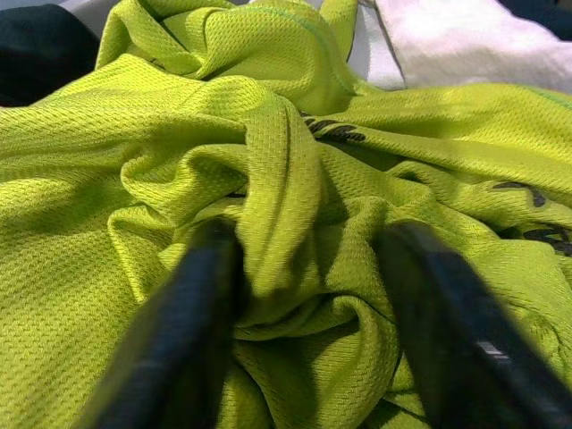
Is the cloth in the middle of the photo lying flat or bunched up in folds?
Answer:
The cloth is bunched up in irregular folds.
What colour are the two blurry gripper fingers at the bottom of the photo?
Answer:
The gripper fingers are black.
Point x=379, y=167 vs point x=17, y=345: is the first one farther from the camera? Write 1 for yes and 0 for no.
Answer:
1
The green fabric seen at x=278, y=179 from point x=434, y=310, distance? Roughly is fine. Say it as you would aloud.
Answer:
Four centimetres
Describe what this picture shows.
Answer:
A crumpled yellow-green mesh garment with some dark printing lies in front of two blurry dark gripper fingers, with white and dark cloth behind it.
